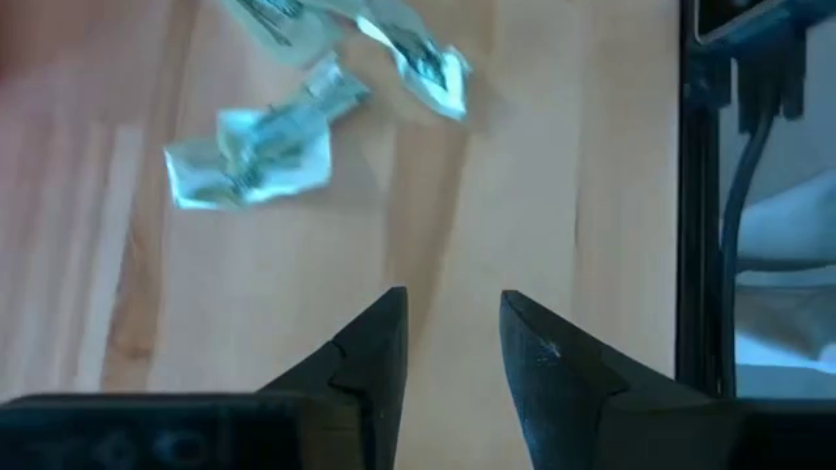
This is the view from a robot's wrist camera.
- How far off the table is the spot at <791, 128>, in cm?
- Its height is 3.1 centimeters.
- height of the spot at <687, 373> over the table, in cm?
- Its height is 0.0 centimeters.
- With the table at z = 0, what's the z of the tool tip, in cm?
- The drop is 6.0 centimeters.
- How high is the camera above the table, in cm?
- The camera is at 16.7 centimeters.
